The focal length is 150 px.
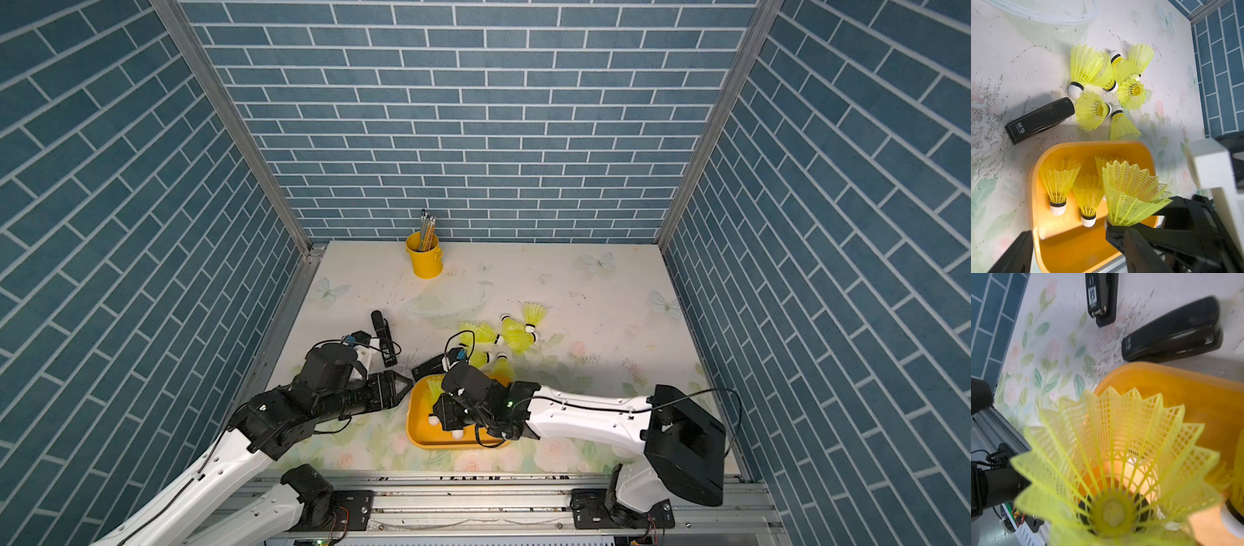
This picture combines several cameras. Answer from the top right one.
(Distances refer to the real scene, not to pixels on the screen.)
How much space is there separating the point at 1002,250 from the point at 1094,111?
24.3 cm

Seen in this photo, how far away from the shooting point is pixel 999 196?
0.608 feet

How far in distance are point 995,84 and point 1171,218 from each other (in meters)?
0.29

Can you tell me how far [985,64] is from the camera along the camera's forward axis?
0.648 ft

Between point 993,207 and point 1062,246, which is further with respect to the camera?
point 1062,246

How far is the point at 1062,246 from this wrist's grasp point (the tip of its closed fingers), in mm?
175

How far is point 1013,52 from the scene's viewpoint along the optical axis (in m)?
0.23

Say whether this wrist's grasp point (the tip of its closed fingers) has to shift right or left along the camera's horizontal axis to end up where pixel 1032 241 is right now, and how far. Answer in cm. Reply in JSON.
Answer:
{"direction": "left", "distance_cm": 2.6}

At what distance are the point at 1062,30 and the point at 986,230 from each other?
0.34 meters

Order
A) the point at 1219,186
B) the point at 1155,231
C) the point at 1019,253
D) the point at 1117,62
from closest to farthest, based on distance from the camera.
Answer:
the point at 1019,253 → the point at 1219,186 → the point at 1155,231 → the point at 1117,62

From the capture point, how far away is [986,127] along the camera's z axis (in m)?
0.19

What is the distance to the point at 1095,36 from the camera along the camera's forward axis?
36.3 centimetres

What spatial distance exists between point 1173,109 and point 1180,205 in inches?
16.52

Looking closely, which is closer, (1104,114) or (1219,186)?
(1219,186)

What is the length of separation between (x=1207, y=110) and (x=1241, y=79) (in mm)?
135

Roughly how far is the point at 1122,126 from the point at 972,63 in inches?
10.46

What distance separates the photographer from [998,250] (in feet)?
0.57

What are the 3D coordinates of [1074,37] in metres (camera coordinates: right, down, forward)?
(-0.070, -0.189, 0.319)

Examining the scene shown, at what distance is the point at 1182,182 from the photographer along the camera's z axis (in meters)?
0.54

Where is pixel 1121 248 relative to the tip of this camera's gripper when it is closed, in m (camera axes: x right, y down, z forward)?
(0.032, 0.059, 0.077)

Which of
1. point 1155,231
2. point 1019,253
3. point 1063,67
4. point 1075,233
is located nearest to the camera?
point 1019,253

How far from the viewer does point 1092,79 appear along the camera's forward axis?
29.0 centimetres

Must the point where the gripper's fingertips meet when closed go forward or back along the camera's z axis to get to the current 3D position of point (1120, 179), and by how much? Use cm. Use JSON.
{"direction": "forward", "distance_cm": 9.2}

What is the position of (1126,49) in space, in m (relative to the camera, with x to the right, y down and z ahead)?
(0.045, -0.214, 0.435)

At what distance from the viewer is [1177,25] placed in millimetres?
677

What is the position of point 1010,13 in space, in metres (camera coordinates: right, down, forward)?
(-0.159, -0.189, 0.235)
